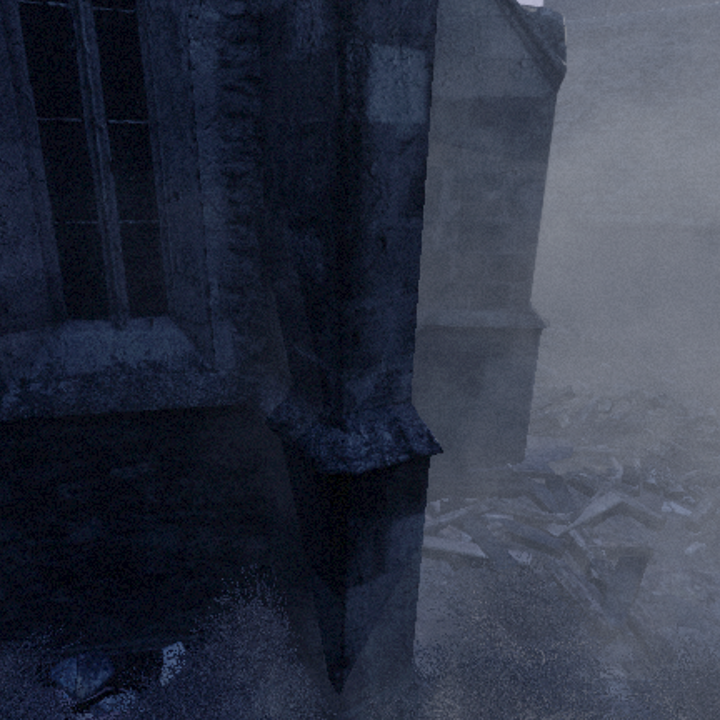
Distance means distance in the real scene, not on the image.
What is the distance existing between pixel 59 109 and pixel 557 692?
17.4 feet

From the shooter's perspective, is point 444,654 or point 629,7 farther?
point 629,7

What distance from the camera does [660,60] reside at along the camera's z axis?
16.1 meters

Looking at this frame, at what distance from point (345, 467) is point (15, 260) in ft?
8.36

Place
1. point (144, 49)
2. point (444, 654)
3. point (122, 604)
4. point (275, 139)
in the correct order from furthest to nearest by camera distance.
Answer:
point (444, 654), point (122, 604), point (144, 49), point (275, 139)

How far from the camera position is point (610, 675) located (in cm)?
435

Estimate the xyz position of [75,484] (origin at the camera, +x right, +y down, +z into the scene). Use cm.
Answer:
(-192, 84, 359)

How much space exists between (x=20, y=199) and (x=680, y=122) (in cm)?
1642

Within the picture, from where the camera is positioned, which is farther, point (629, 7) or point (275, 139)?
point (629, 7)

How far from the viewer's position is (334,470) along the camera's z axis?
291cm

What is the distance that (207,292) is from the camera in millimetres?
3547

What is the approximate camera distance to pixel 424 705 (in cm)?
365

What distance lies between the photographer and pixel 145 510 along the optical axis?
3753 millimetres

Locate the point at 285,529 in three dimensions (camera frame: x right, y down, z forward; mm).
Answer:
(-518, 1174, 3704)

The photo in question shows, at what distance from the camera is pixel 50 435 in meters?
3.47

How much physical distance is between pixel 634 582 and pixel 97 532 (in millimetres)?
4765

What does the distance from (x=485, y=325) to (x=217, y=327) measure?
330cm

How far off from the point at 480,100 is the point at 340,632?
4.94 m

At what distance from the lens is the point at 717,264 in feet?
42.2

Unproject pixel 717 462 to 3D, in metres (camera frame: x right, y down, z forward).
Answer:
(4.85, 1.39, 7.31)

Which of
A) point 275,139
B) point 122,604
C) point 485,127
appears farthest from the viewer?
point 485,127

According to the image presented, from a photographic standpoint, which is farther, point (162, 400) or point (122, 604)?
point (122, 604)

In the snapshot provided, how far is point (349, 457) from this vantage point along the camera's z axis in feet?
9.62
